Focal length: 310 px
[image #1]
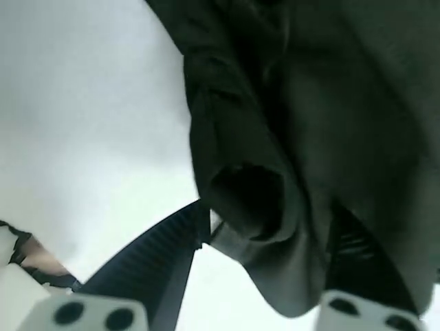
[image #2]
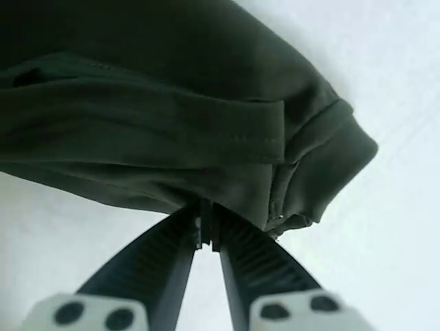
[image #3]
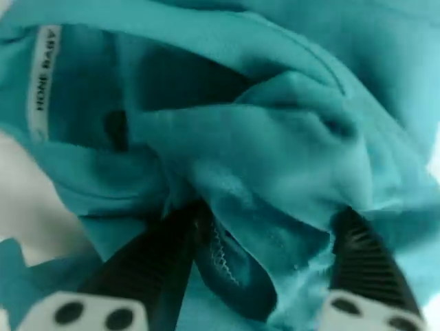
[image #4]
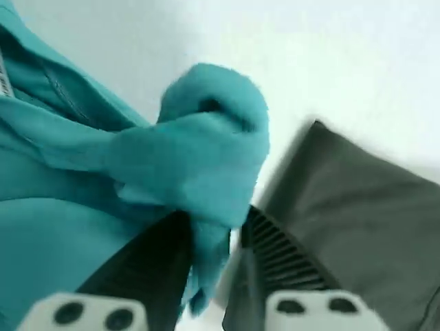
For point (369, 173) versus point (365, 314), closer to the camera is point (365, 314).
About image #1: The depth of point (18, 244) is 18 cm.
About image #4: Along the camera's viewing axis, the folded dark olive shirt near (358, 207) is 22 cm out.
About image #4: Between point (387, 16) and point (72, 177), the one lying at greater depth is point (387, 16).
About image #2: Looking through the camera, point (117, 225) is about 18 cm away.
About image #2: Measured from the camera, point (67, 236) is 18 cm away.
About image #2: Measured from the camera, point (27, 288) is 21 cm away.
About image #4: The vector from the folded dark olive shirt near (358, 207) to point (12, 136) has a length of 22 cm.
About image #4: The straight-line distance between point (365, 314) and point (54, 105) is 18 cm.
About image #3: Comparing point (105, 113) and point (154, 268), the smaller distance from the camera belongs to point (154, 268).
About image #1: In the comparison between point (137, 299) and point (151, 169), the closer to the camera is point (137, 299).
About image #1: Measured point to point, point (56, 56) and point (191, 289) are 14 cm apart.
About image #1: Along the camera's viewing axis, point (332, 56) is 11 cm out.
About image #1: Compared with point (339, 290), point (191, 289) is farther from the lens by 10 cm.
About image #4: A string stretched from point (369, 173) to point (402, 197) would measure 3 cm.
